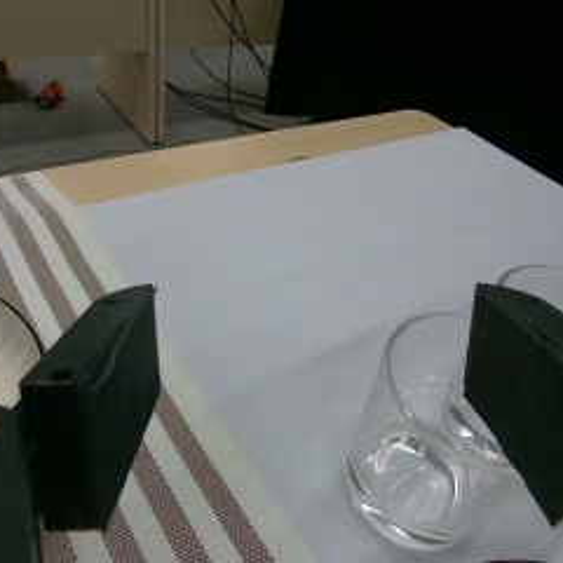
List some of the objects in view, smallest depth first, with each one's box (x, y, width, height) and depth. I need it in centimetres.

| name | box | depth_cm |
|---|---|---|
| clear drinking glass | [347, 312, 176, 237] | 19.0 |
| small red object | [35, 80, 28, 30] | 192.7 |

